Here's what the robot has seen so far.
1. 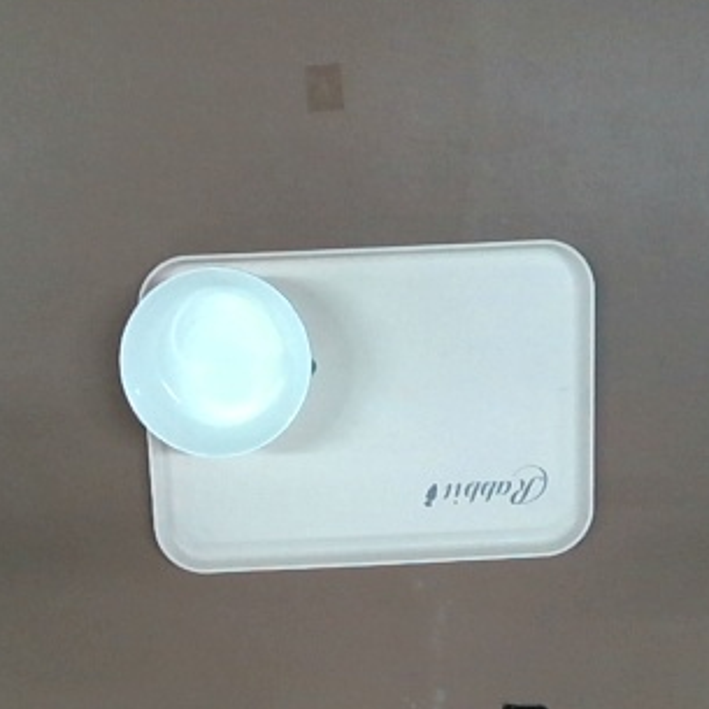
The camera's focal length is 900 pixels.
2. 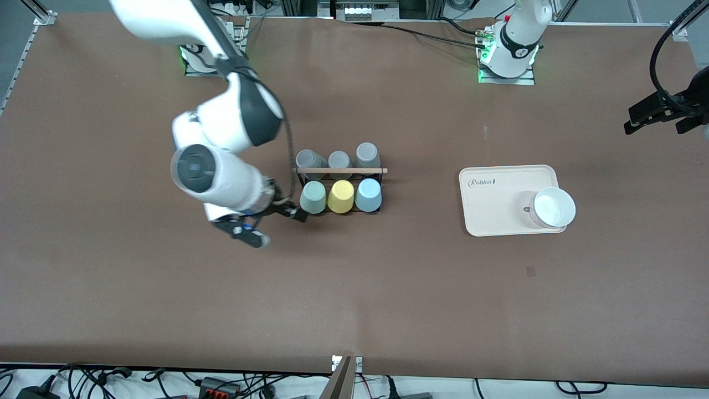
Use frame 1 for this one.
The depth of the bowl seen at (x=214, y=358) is 59.7 centimeters.
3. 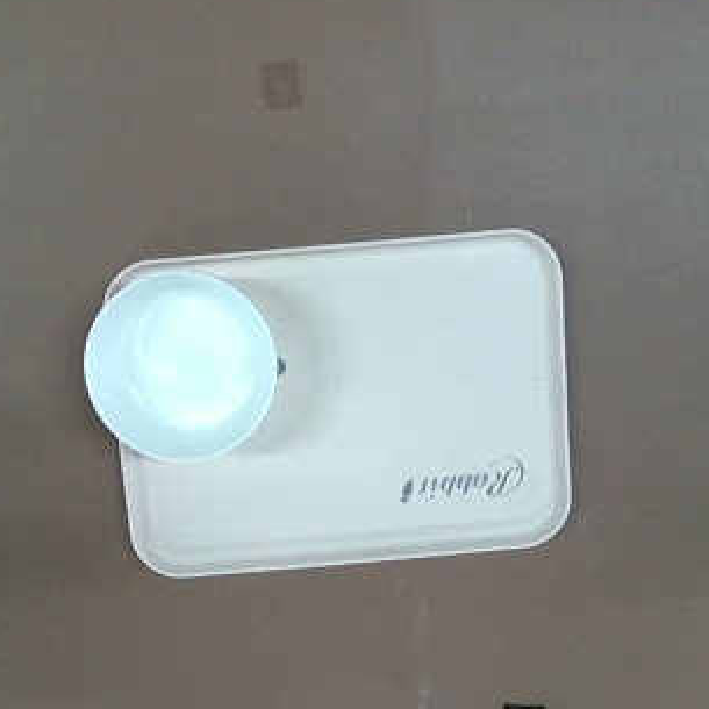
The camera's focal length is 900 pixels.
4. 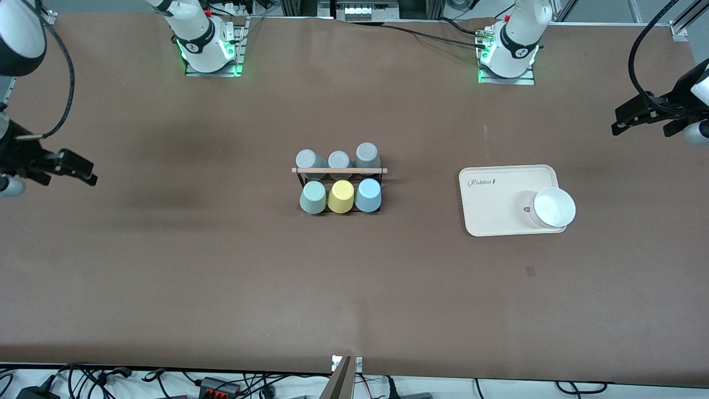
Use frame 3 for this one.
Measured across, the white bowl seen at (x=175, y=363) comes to 12.1 centimeters.
